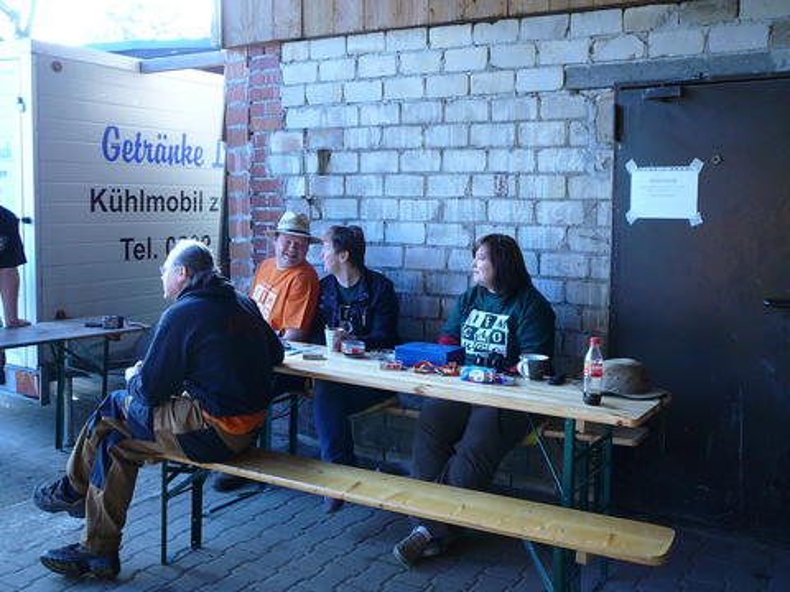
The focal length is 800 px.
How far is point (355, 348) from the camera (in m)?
3.860
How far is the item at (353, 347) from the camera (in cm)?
388.7
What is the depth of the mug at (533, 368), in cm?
333.9
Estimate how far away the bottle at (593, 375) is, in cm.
292.7
